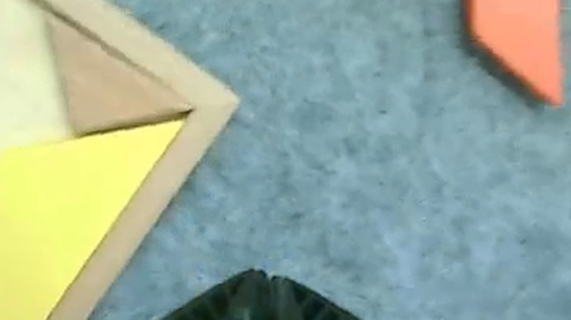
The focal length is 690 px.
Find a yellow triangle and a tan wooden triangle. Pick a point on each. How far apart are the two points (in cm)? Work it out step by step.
Yellow triangle: pixel (37, 207), depth ~ 19.9 cm
Tan wooden triangle: pixel (110, 92), depth ~ 19.4 cm
Offset in the image plane ~ 4.0 cm
Depth offset = 19.9 - 19.4 = 0.5 cm
Distance = sqrt(offset in the image plane**2 + depth offset**2) = sqrt(4.0**2 + 0.5**2) = 4.0 cm
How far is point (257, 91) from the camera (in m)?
0.207
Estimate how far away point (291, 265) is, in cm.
21.7
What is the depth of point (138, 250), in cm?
21.3
